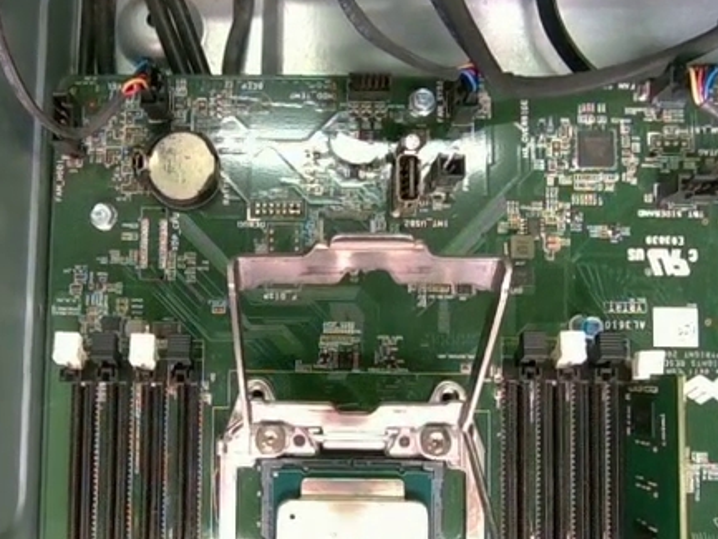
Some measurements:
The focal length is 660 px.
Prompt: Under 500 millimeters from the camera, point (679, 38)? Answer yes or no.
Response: yes

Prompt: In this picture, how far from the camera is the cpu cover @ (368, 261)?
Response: 134 millimeters

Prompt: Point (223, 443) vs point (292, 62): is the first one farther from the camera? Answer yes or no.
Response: no

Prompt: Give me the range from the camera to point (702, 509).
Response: 192 millimeters

